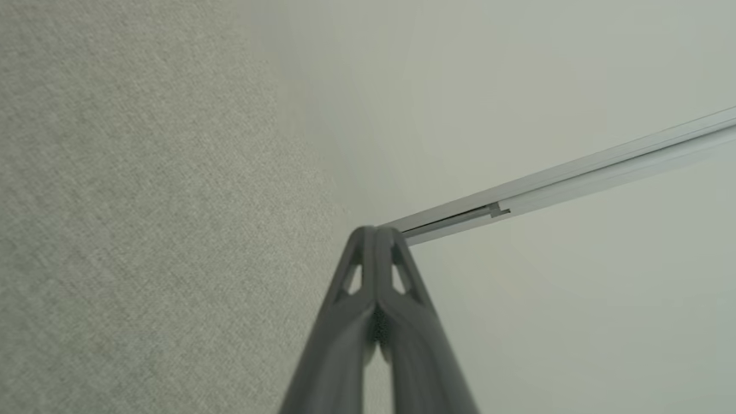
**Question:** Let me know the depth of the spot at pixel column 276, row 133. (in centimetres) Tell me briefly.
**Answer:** Maybe 34.4 centimetres.

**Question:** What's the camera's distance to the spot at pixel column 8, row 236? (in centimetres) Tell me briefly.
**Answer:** About 14.4 centimetres.

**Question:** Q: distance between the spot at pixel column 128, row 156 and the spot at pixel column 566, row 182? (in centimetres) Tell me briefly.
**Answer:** approx 68.7 centimetres

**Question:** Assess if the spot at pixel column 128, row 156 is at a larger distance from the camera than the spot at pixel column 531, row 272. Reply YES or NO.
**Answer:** NO.

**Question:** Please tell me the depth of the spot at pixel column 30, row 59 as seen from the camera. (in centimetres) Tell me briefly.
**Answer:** Roughly 17.2 centimetres.

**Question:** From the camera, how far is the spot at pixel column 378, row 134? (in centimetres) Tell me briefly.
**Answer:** That's 72.7 centimetres.

